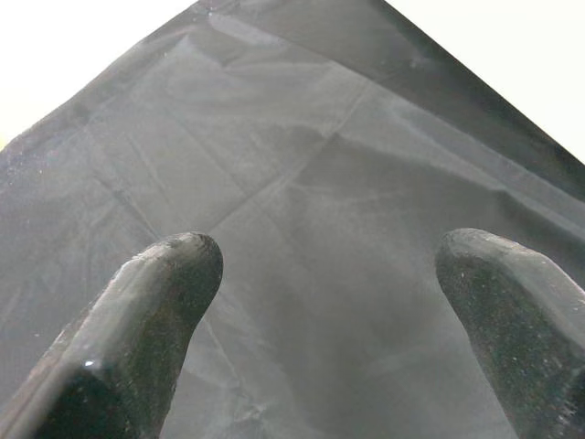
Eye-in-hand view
depth of the surface at <526, 322>:
6.6 cm
true distance the surface at <324, 332> to the surface at <157, 26>:
33.3 cm
point-to-point distance the surface at <526, 322>–the surface at <104, 294>:
7.5 cm
the surface at <157, 26> range from camera:
36.3 cm
the surface at <324, 332> camera depth:
21.5 cm
the surface at <275, 353> camera distance:
21.8 cm
